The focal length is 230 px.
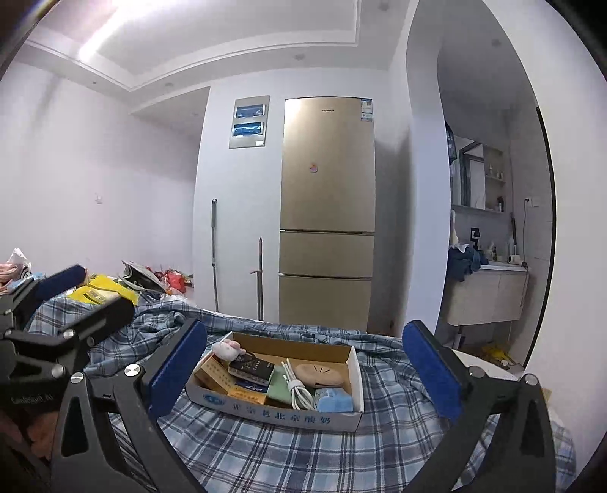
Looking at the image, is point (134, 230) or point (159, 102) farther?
point (134, 230)

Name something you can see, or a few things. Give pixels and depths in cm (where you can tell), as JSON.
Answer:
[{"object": "coiled white cable", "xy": [298, 386]}, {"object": "sink counter", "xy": [489, 292], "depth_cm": 117.8}, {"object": "shallow cardboard box", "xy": [273, 415], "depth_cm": 23.7}, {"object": "small pink-and-white plush toy", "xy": [227, 348], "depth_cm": 30.9}, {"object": "gold fridge", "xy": [326, 212], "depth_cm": 124.6}, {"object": "blue plaid cloth", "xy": [303, 455]}]

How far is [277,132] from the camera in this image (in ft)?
5.664

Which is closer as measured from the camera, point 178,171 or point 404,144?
point 404,144

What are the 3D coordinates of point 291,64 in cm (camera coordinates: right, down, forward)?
(-10.3, -170.4, 159.5)

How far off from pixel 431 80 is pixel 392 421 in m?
1.828

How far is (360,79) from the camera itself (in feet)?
5.179

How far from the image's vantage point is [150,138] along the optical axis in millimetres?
2389

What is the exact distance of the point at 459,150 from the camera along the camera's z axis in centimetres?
148.7

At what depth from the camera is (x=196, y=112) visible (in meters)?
2.323

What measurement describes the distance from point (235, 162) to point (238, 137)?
9.14 inches

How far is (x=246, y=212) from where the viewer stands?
1827 mm

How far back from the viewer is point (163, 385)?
65 millimetres

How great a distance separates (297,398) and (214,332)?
29.6 centimetres

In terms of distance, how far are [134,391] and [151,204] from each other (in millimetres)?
3398

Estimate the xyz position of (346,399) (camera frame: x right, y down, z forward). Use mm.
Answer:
(55, 180, 243)

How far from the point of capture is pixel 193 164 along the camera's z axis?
10.848 ft

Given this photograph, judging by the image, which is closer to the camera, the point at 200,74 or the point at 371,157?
the point at 371,157
